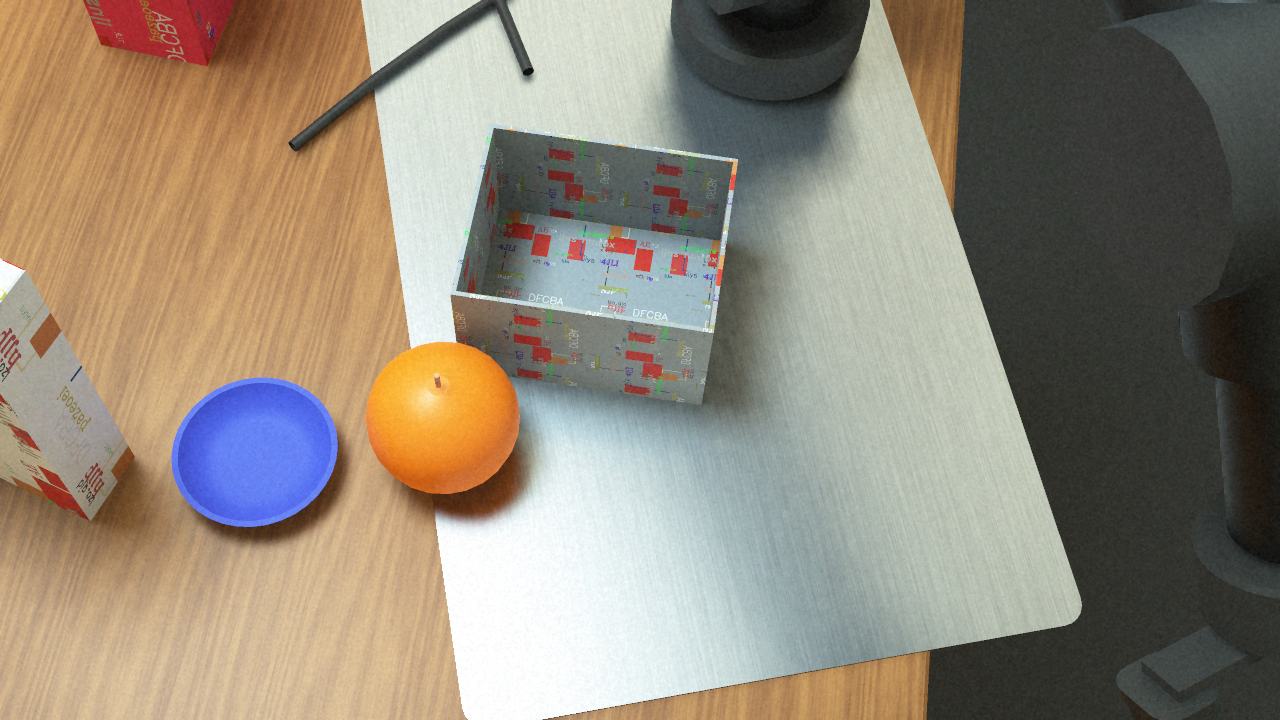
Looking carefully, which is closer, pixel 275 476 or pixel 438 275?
pixel 275 476

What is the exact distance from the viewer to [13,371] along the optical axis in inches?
25.00

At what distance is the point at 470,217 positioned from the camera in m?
0.752

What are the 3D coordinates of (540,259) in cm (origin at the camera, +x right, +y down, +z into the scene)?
(-5.2, -5.2, 82.6)

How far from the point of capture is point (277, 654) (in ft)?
2.386

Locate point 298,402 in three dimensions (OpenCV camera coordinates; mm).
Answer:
(-167, 21, 775)

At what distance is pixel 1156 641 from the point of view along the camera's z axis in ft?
4.659

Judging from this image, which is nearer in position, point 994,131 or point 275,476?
point 275,476

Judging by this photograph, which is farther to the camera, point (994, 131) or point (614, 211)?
point (994, 131)

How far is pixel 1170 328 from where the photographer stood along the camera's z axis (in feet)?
5.158

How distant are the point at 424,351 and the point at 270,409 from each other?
0.320ft

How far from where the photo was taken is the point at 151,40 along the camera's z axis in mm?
870

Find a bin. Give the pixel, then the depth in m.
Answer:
(594, 258), 0.828 m

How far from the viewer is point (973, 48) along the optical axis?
1727 millimetres

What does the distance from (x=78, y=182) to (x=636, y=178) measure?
30.0 cm

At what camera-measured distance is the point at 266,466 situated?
766 millimetres

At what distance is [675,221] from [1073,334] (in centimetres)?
84.6

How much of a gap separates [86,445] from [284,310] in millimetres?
132
